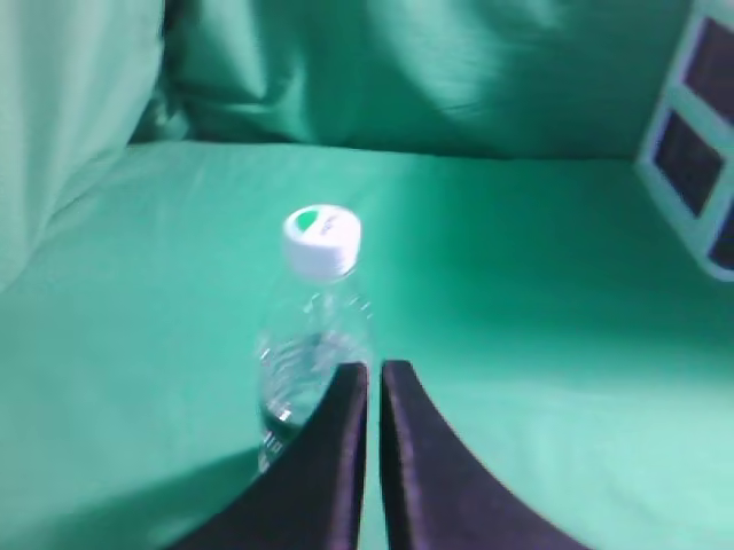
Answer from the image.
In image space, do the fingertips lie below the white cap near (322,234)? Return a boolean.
true
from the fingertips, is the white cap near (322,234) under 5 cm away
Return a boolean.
false
